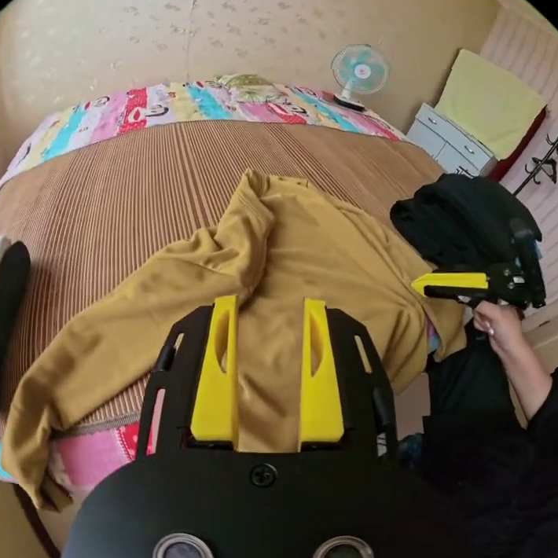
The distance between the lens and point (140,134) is 24.5 in.
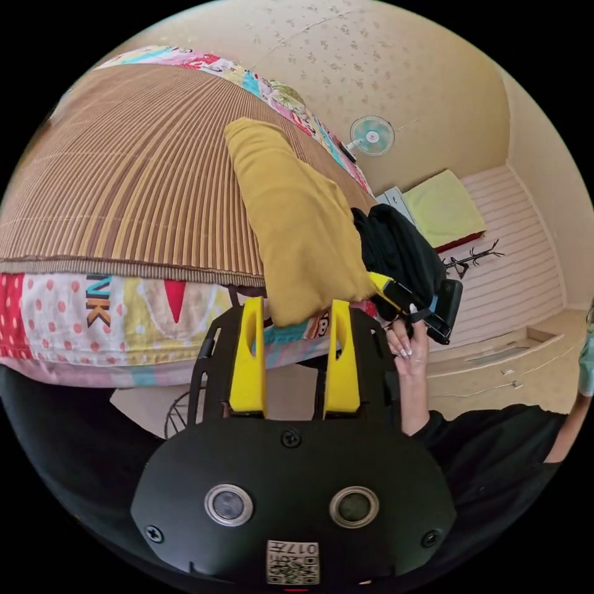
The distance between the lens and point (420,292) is 17.9 in.
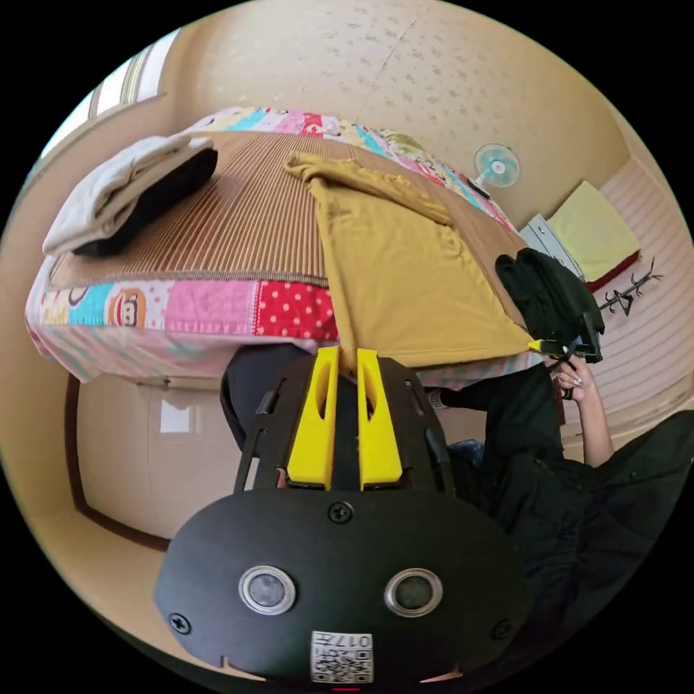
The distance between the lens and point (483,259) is 23.2 in.
